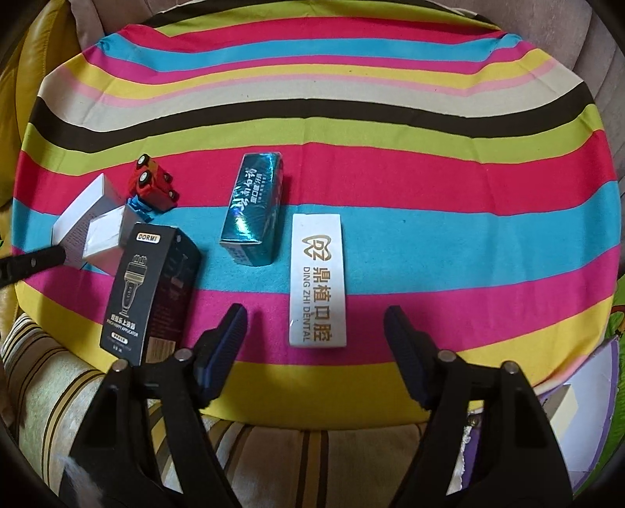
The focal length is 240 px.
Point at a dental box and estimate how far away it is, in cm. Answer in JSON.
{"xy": [317, 281], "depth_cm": 12.9}
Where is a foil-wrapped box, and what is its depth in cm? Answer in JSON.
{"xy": [252, 209], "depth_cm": 13.1}
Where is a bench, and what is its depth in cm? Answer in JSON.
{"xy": [468, 188], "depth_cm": 18.2}
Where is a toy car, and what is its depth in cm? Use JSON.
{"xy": [154, 184], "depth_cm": 14.7}
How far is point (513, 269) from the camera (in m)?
0.146
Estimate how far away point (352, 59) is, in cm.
30.3
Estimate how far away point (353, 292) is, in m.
0.143
